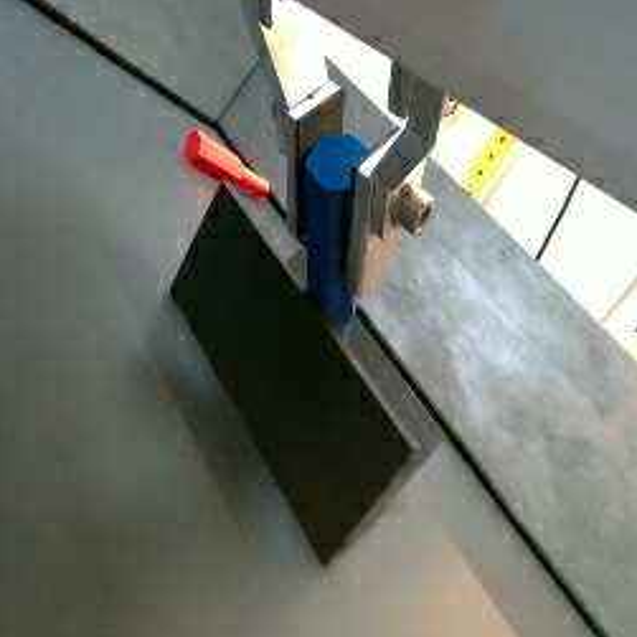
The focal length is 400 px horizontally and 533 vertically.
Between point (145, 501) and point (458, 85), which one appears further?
point (145, 501)

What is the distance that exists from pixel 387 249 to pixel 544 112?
0.072m

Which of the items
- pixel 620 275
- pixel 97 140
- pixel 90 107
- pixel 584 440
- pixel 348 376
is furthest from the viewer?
pixel 620 275

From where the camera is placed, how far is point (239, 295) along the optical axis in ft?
0.557

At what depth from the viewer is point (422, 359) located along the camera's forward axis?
37.6cm

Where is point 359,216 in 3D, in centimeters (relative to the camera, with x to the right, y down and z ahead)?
(1.2, -2.3, 11.8)

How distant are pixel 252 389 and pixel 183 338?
3.7cm

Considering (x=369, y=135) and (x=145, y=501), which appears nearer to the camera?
(x=145, y=501)

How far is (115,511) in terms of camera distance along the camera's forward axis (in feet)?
0.338

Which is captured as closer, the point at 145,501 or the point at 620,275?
the point at 145,501

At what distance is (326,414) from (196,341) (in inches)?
2.73

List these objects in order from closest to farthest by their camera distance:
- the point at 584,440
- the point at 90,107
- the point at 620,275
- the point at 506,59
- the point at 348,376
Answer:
the point at 506,59, the point at 348,376, the point at 90,107, the point at 584,440, the point at 620,275

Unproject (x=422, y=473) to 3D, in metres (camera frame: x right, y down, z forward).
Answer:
(0.068, 0.076, 0.260)

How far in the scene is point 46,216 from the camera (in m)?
0.161

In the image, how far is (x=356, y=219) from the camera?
120 mm

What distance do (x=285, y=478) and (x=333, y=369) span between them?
0.126ft

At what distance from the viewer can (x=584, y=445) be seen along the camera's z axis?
1.143 ft

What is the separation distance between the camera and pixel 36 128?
0.662 feet

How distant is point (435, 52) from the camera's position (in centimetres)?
7.1

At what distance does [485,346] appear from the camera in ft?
1.266

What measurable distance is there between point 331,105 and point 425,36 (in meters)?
0.068

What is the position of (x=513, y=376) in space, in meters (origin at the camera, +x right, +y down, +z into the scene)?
(0.183, 0.041, 0.373)

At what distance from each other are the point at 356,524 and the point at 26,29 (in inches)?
13.25
